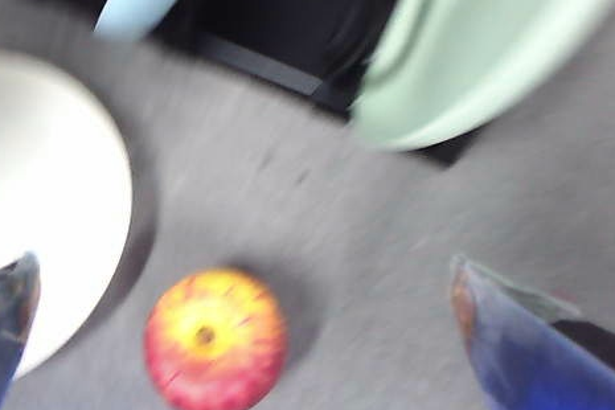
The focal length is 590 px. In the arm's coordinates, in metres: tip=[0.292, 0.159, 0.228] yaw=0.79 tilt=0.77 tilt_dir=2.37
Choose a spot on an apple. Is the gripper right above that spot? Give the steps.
Apple: pixel (214, 341)
Spot straight below the gripper: (246, 343)
Offset right in the image ~ -0.015 m
Offset up in the image ~ 0.001 m
Image right, in the arm's axes = (cos(yaw), sin(yaw)) = (cos(0.79), sin(0.79)) = (0.704, 0.710)
Image up, in the arm's axes = (-sin(yaw), cos(yaw)) = (-0.710, 0.704)
Move = offset right * image right + offset up * image up = -0.015 * (0.704, 0.710) + 0.001 * (-0.710, 0.704) = (-0.011, -0.010) m
Goal = tip + move = (0.292, 0.159) + (-0.011, -0.010) = (0.281, 0.149) m
Distance to move = sqrt((-0.011)**2 + (-0.010)**2) = 0.015 m
Lined up (within 0.02 m)? 0.015 < 0.02, so yes
